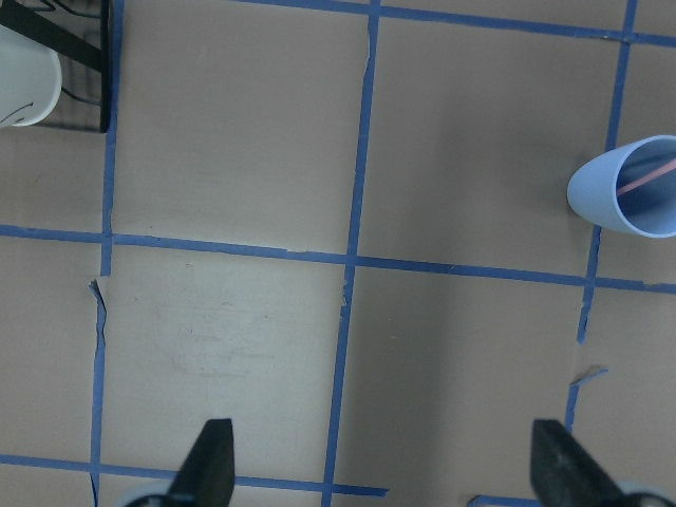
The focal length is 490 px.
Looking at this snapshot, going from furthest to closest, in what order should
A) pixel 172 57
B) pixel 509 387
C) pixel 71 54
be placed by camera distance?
pixel 509 387, pixel 172 57, pixel 71 54

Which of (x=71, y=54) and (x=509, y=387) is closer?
(x=71, y=54)

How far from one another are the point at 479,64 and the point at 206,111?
0.266 metres

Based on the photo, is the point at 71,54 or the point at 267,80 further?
the point at 267,80

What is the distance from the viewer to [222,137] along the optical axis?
1.555 ft

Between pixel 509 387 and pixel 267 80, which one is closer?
pixel 267 80

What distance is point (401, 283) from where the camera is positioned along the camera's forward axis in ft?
1.609

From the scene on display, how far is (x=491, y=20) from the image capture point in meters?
0.464

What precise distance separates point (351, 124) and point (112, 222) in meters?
0.254

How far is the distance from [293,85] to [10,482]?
1.651 ft

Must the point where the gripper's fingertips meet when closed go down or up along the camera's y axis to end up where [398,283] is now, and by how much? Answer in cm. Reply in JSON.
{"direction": "up", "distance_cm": 2.7}

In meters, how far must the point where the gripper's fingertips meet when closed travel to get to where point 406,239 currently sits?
0.337

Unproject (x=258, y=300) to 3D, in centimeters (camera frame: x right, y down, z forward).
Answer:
(-8.5, 4.8, 49.1)

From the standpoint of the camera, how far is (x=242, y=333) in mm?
494

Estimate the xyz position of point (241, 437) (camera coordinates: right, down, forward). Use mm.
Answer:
(-105, 192, 505)

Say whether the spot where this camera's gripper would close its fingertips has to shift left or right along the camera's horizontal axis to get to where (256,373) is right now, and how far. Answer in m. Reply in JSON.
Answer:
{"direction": "left", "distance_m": 0.100}

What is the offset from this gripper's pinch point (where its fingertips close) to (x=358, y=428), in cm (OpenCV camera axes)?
(0.5, 12.3, 34.5)

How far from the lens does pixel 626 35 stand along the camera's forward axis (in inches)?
18.36

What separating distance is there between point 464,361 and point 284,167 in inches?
10.50

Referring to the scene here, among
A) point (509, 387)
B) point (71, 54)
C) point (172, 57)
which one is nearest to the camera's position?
point (71, 54)

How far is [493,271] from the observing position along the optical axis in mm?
490

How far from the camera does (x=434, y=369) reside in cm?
49.9

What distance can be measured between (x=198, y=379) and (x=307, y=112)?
29.0 cm

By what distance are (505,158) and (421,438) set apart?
297 mm

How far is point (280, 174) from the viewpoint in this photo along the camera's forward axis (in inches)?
18.83

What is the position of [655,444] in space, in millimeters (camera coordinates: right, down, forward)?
(328, 201, 509)

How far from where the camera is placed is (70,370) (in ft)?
1.628
